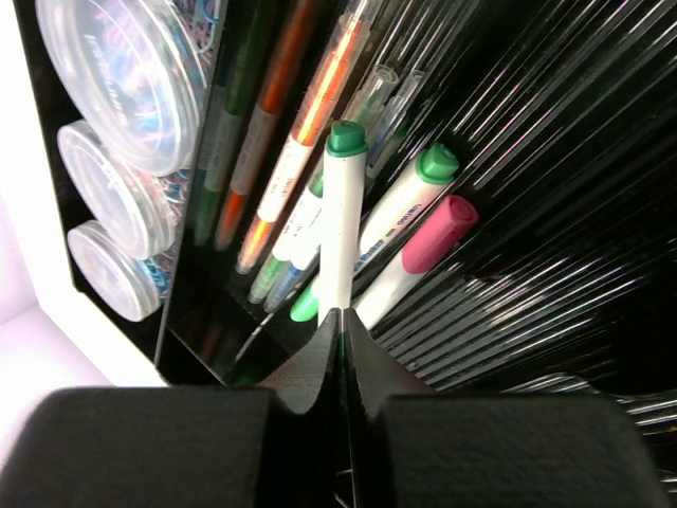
Quick one: how much further out is the spot at pixel (88, 200) than the spot at pixel (148, 205)? 3 cm more distance.
How far from the spot at pixel (217, 181) is the spot at pixel (88, 200)? Around 6 cm.
What's the distance to the spot at pixel (328, 344) from the camera position? About 11 cm from the camera.
